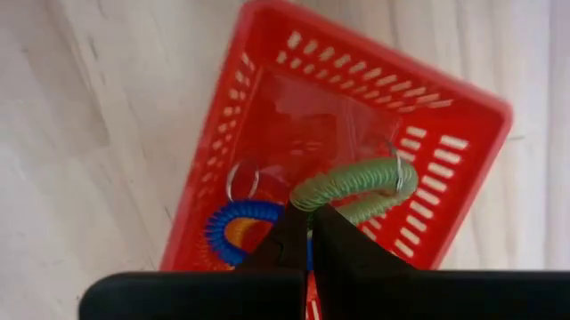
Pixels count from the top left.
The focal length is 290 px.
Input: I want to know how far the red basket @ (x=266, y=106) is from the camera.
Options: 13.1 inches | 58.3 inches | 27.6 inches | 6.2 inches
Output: 6.2 inches
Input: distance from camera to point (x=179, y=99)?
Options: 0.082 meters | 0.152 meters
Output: 0.152 meters
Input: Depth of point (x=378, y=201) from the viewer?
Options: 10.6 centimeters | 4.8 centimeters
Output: 10.6 centimeters
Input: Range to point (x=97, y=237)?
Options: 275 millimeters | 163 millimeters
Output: 163 millimeters
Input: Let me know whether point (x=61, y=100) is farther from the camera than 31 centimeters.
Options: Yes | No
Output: No
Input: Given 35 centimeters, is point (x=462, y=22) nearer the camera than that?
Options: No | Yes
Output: Yes
